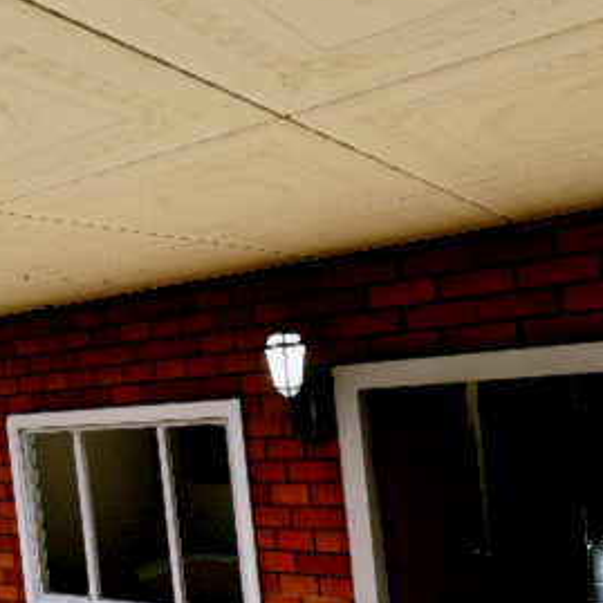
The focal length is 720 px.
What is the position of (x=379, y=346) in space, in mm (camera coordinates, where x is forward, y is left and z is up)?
(3595, -393, -242)

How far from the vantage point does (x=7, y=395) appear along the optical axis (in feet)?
16.4

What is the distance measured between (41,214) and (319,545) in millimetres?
2385

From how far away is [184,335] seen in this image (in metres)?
4.22

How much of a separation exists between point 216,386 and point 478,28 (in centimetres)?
313

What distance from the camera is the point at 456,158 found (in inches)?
79.9

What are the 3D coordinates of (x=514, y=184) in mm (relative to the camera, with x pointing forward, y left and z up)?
(2457, -712, 375)

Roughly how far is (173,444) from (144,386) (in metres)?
3.80

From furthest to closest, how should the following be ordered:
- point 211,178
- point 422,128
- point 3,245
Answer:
point 3,245 > point 211,178 > point 422,128

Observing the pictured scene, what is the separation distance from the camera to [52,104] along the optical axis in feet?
4.42

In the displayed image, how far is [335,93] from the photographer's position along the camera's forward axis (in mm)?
1441

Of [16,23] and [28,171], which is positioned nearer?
[16,23]

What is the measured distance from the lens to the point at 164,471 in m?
4.30

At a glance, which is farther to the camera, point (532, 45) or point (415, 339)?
point (415, 339)

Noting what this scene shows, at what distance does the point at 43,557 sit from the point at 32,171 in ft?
13.1

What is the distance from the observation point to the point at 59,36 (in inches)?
43.3

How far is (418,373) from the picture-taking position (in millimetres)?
3449

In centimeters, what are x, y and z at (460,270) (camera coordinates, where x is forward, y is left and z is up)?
(340, -75, 13)

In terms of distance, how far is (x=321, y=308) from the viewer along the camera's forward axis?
148 inches

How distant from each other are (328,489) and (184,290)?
4.70 feet

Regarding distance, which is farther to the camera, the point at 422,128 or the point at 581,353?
the point at 581,353

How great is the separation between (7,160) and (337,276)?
226 centimetres

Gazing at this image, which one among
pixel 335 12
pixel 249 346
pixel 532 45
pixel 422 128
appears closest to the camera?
pixel 335 12
